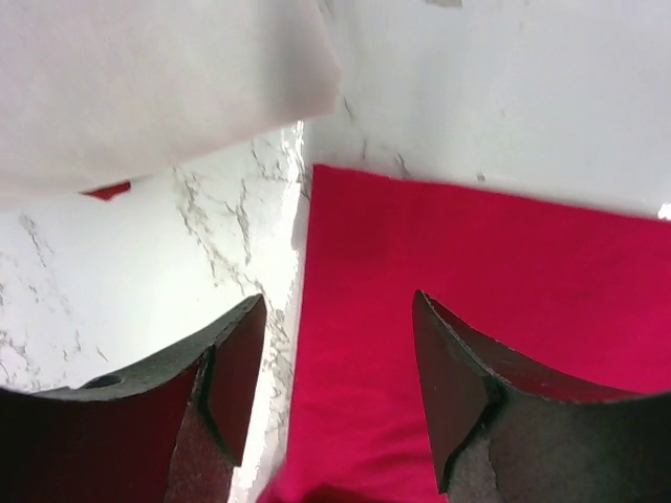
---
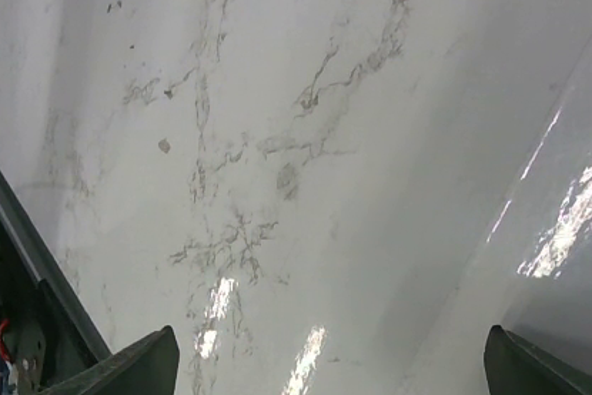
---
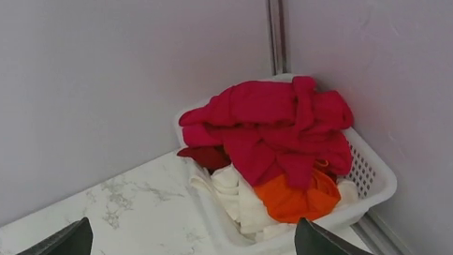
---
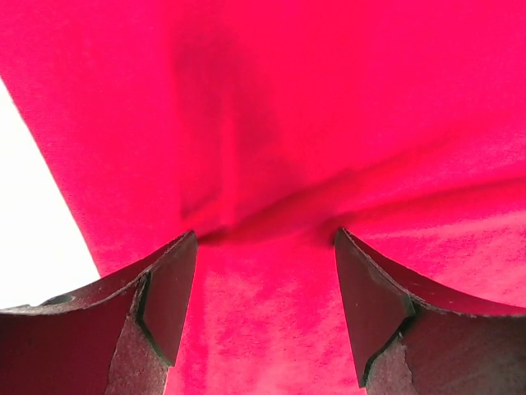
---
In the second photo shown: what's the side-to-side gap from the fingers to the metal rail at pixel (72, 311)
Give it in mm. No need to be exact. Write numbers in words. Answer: Left: one hundred seventy-eight millimetres.
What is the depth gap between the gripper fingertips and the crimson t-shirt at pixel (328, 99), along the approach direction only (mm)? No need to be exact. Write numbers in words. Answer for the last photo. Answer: Twenty-seven millimetres.
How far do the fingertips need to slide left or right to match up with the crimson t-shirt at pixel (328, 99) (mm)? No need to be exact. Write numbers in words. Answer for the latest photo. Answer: Right: twenty-five millimetres.
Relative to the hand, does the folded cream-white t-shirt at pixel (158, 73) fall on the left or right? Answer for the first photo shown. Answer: Left.
